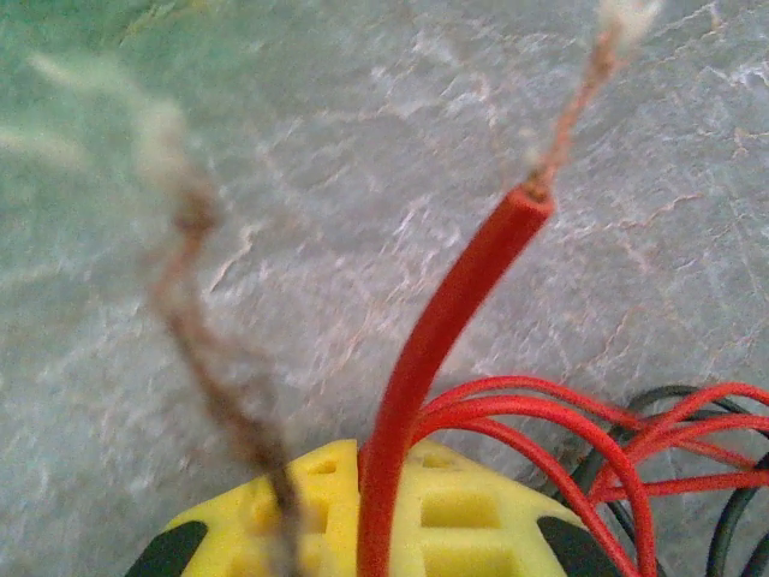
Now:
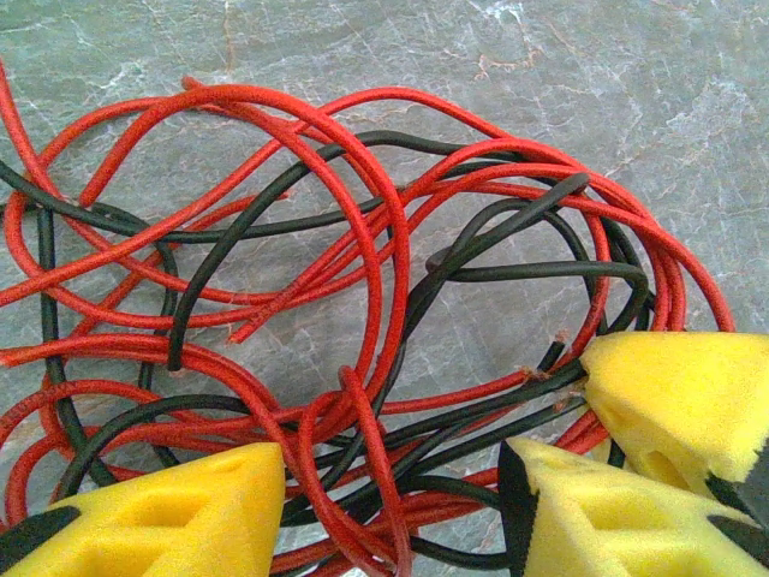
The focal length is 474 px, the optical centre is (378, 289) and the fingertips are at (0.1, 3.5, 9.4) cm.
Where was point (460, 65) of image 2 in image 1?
[717, 144]
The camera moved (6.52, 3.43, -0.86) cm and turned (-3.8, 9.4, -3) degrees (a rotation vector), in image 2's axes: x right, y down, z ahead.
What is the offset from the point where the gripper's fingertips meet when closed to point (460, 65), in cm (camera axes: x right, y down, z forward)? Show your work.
In image 1: (717, 144)
Lens distortion: small
With the camera's turn undone = (717, 144) rotated by (3.8, -9.4, 3) degrees = (623, 140)
Shift in x = 623 - 460 = 163 px
Pixels from centre = 623 - 378 = 245 px
Depth = (focal length * move right - pixels from centre * move ahead) / shift = (474 * 6.52 - 245 * (-0.86)) / 163 = (3090.48 - (-210.7)) / 163 = 3301.18 / 163 = 20.3 cm
Right of the camera = (x - centre x) * depth / focal length = (460 - 378) * 20.3 / 474 = 3.5 cm
Down from the camera = (y - centre y) * depth / focal length = (65 - 289) * 20.3 / 474 = -9.6 cm
Offset = (right, down, depth) - fingertips = (3.5, -9.6, 20.3) - (0.1, 3.5, 9.4) = (3.4, -13.1, 10.9) cm
Is that point where the fingertips would close? no
